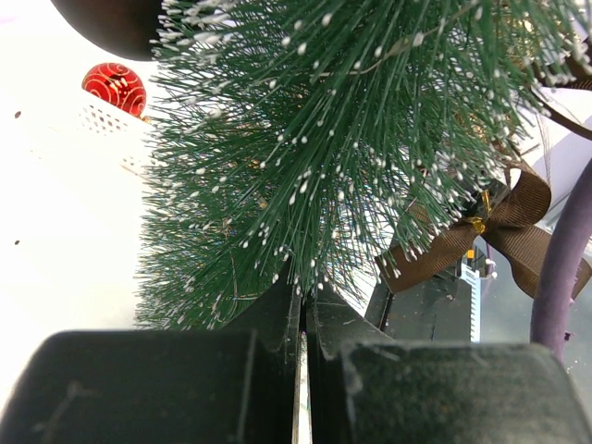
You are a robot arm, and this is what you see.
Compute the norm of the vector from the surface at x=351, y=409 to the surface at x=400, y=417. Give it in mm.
approximately 4 millimeters
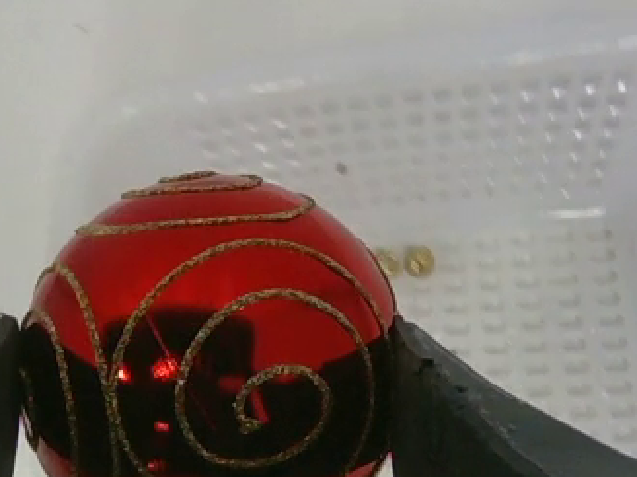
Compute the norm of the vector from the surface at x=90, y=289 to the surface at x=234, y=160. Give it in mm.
approximately 209 millimeters
